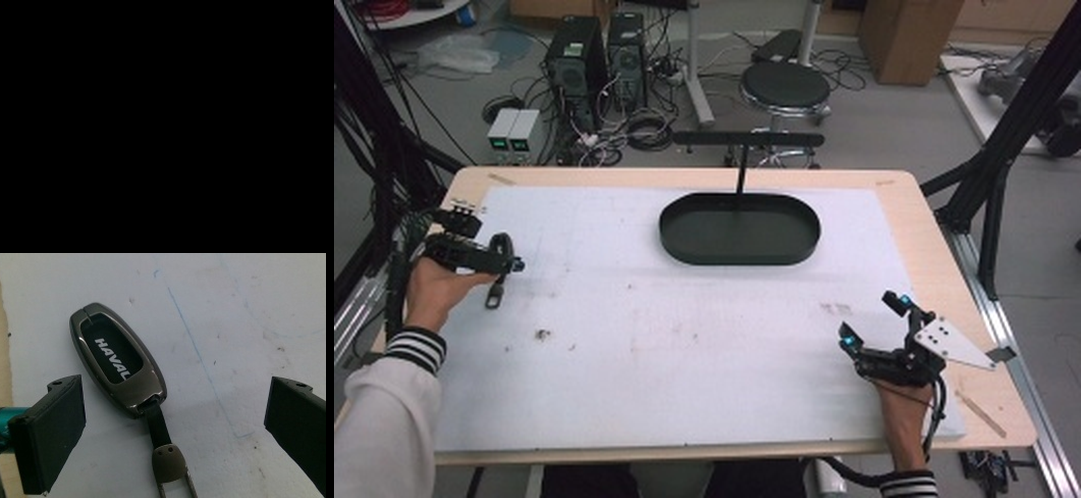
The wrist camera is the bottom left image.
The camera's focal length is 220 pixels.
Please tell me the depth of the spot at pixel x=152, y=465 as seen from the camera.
13.6cm
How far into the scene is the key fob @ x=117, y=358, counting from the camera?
14.9cm
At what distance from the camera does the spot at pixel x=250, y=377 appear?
16.3cm
